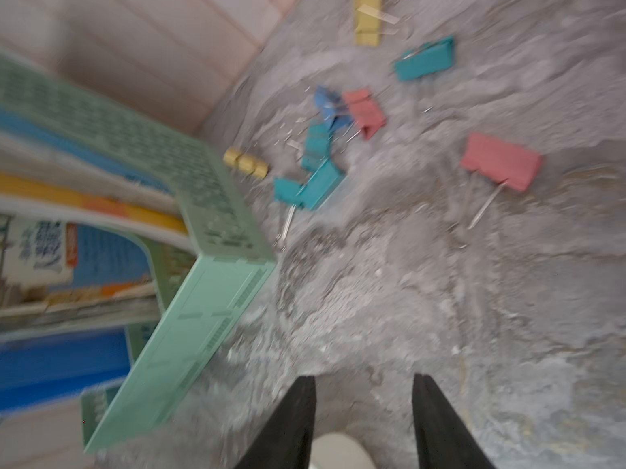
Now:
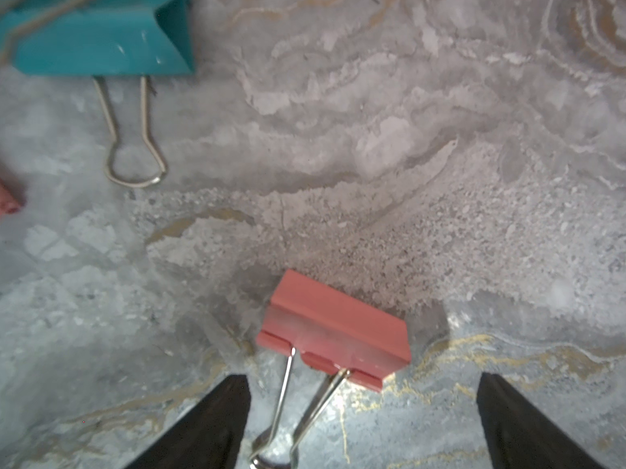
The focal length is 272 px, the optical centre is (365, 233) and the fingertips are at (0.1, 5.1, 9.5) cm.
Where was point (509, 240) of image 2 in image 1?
out of view
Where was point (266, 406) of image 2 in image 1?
[457, 208]
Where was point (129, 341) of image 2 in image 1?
[405, 174]
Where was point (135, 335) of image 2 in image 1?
[408, 171]
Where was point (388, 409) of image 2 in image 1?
[530, 215]
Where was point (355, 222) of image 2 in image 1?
[516, 111]
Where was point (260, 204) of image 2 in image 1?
[469, 111]
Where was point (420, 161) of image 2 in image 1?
[559, 75]
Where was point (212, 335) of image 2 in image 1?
[438, 171]
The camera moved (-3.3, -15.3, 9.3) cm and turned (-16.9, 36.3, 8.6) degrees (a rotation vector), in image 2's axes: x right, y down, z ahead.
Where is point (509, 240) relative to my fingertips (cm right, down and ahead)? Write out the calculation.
Same point in image 1: out of view, so can't triangulate
Estimated depth ≈ 11.2 cm
Right of the camera = (x - centre x) × depth / focal length = (509 - 365) × 11.2 / 272 = 5.9 cm
Down from the camera = (y - centre y) × depth / focal length = (240 - 233) × 11.2 / 272 = 0.3 cm
Offset = (right, down, depth) - fingertips = (5.9, 0.3, 11.2) - (0.1, 5.1, 9.5) = (5.8, -4.8, 1.7) cm
Would closing now pinch that exact spot? no
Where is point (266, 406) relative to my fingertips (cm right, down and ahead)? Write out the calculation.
Same point in image 1: (457, 208)
Lens distortion: small
Corrected for the turn = (457, 208) rotated by (16.9, -36.3, -8.6) degrees = (266, 119)
Shift in y = 119 - 406 = -287 px
Pixels from centre = 119 - 233 = -114 px
Depth = (focal length × move down - pixels from centre × move ahead) / shift = (272 × (-15.3) - (-114) × 9.3) / (-287) = (-4161.6 - (-1060.2)) / (-287) = -3101.4 / (-287) = 10.8 cm
Right of the camera ≈ -3.9 cm
Down from the camera ≈ 6.4 cm
Offset = (right, down, depth) - fingertips = (-3.9, 6.4, 10.8) - (0.1, 5.1, 9.5) = (-4.0, 1.3, 1.3) cm
Would closing now pinch that exact spot? no
